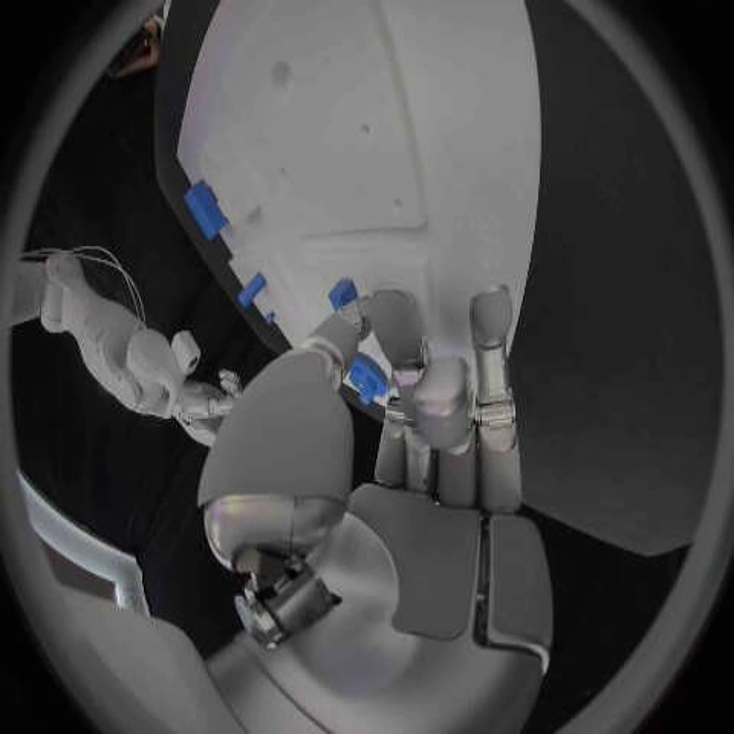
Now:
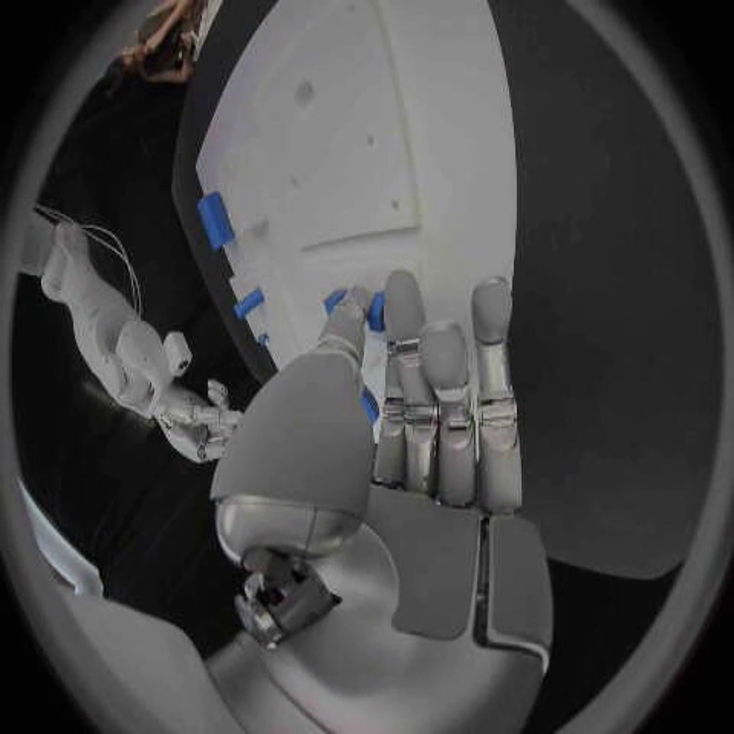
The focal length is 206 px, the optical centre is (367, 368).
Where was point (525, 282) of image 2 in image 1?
[539, 288]
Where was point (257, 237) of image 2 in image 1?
[252, 223]
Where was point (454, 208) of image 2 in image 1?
[466, 208]
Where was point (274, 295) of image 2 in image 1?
[277, 279]
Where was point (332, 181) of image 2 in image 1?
[326, 173]
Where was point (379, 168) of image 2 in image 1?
[379, 162]
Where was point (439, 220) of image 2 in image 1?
[449, 220]
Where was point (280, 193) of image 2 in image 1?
[271, 182]
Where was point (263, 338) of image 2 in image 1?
[271, 317]
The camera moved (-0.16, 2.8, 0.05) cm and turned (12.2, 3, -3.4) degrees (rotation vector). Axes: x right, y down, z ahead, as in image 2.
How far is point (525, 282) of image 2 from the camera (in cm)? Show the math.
Match in image 1: (539, 288)
Lens distortion: too large to triangulate
Depth ≈ 8.8 cm
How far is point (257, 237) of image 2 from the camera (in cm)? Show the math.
Match in image 1: (252, 223)
Lens distortion: too large to triangulate
Depth ≈ 20.0 cm
